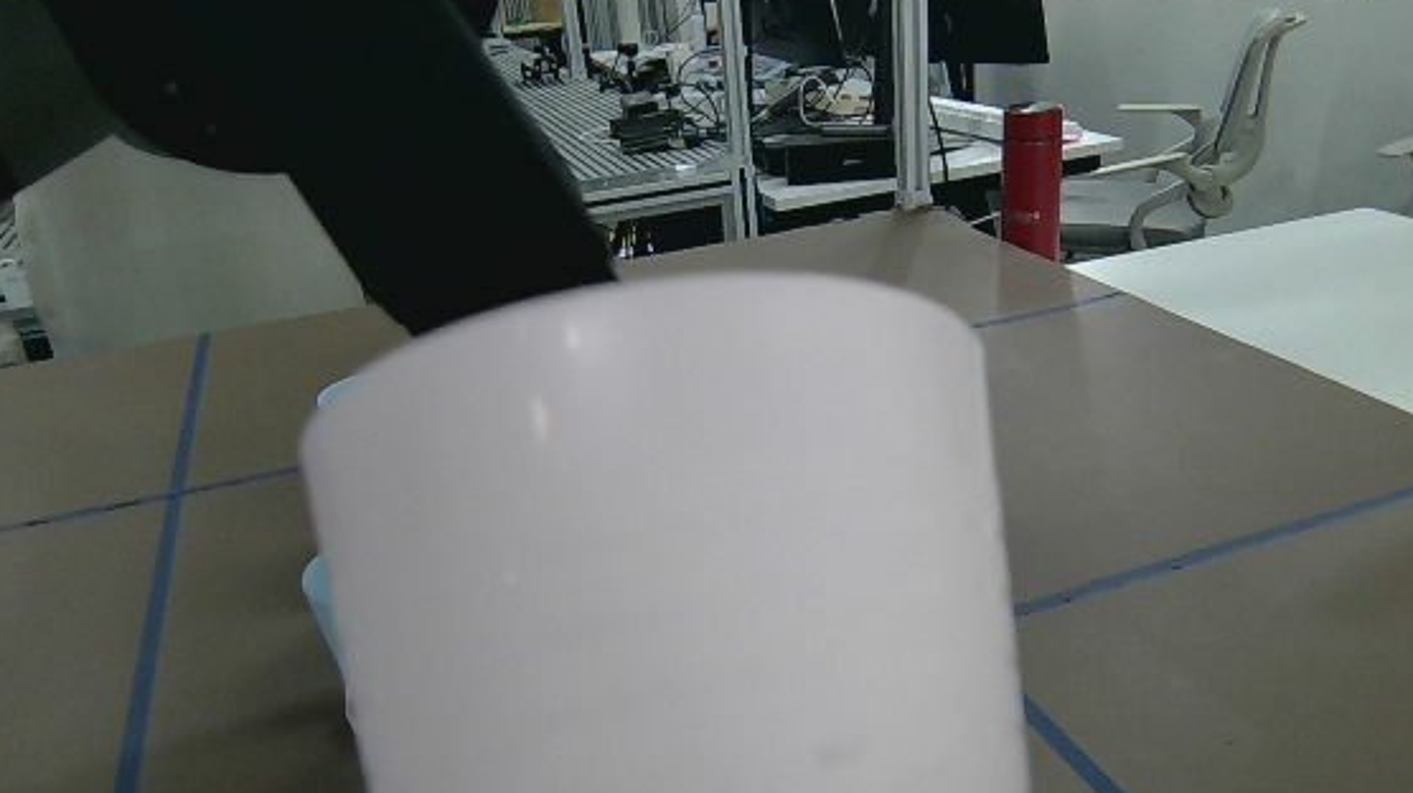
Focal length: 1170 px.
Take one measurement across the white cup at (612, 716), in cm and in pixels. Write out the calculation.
Real size ~ 8.1 cm
Edge pixels: (359, 744), (1016, 672)
Apparent size = sqrt((1016 - 359)**2 + (744 - 672)**2) = 661 px
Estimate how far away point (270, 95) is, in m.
0.17
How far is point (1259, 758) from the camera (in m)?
0.50
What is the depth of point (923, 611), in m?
0.14
